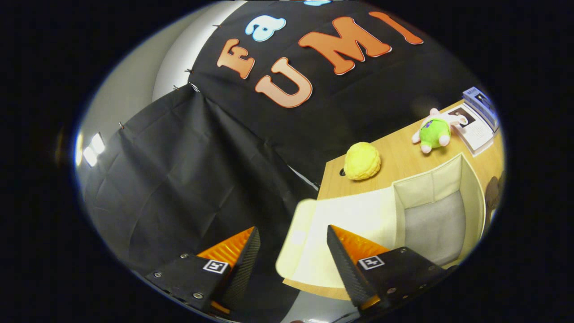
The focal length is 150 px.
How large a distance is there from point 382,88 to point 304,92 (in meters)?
0.405

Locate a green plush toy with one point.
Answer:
(433, 131)

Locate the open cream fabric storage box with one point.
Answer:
(430, 210)

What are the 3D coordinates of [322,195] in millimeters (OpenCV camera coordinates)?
(151, 155, 694)

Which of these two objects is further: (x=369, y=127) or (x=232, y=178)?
(x=232, y=178)

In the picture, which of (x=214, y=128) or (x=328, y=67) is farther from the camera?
(x=214, y=128)

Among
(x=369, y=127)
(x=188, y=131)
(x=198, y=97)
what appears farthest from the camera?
(x=198, y=97)

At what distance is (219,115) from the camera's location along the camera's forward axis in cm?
90.1

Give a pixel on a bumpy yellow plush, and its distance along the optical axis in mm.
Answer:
[362,160], 493 mm

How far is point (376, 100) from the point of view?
0.555 meters

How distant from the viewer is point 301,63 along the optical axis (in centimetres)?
54.4

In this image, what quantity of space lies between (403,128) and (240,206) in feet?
3.311

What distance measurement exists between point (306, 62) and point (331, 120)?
395mm

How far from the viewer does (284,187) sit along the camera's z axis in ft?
3.184

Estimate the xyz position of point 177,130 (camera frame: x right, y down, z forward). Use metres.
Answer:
(-0.736, -0.273, 0.711)

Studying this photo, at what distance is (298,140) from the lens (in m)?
0.954

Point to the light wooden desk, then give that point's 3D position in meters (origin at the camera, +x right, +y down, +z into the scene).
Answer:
[399, 161], at (0.419, -0.026, 0.459)

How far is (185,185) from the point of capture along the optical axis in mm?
651

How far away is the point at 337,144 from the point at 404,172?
0.504m

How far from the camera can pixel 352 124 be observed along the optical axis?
716mm

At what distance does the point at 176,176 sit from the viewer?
640mm
